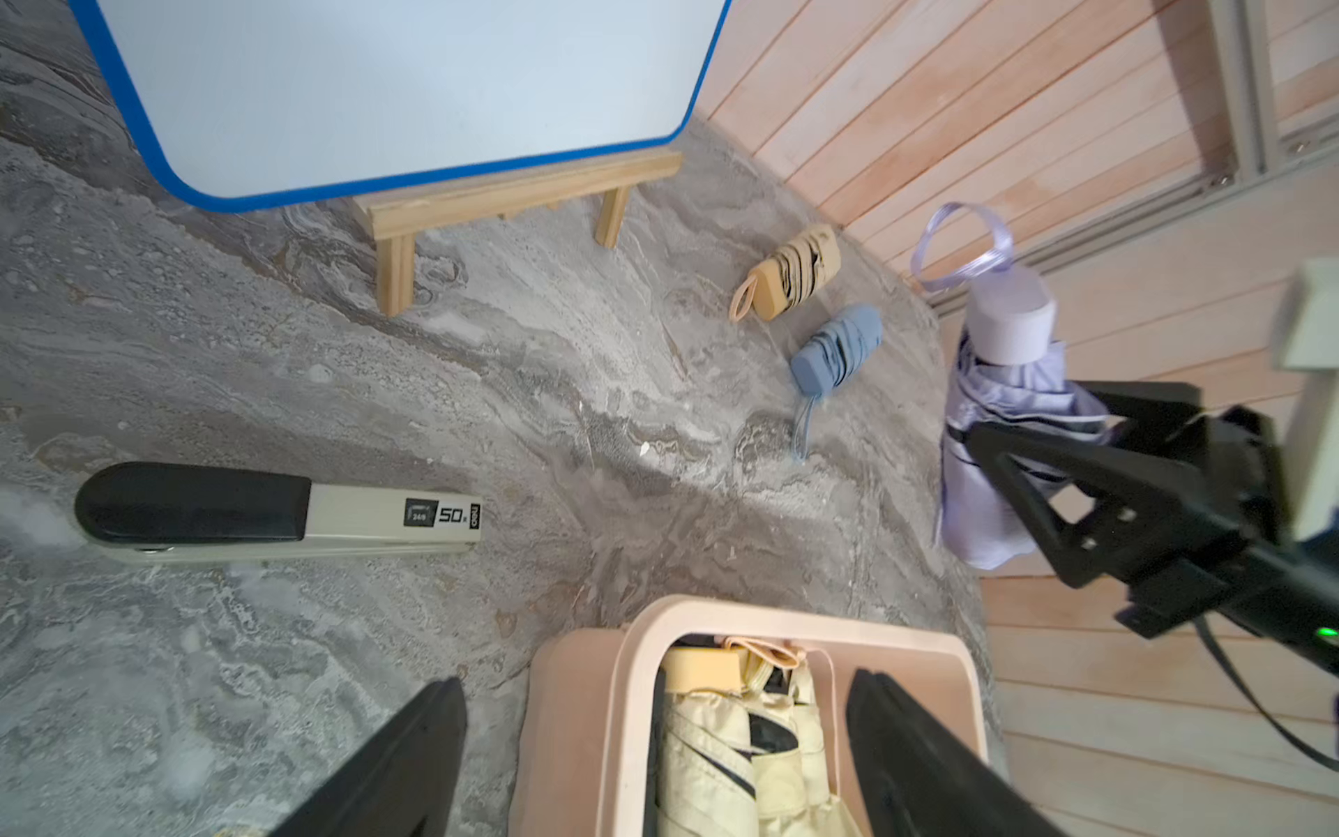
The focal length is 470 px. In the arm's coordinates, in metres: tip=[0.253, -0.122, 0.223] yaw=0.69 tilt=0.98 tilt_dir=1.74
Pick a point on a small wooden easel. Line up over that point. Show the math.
Small wooden easel: at (392, 213)
Where the gripper would land: (426, 636)
Error right in the picture: about -0.058 m
Error up in the picture: about 0.167 m
Picture right, in the arm's axes = (cos(yaw), sin(yaw)) = (cos(0.69), sin(0.69)) = (0.771, 0.637)
Picture up, in the arm's axes = (-sin(yaw), cos(yaw)) = (-0.637, 0.771)
Move = error right * picture right + error up * picture up = -0.058 * (0.771, 0.637) + 0.167 * (-0.637, 0.771) = (-0.151, 0.092) m
Goal = tip + move = (0.253, -0.122) + (-0.151, 0.092) = (0.102, -0.030) m
Distance to move = sqrt((-0.151)^2 + 0.092^2) = 0.177 m
Lined up to begin with (within 0.02 m)? 0.177 >= 0.02, so no
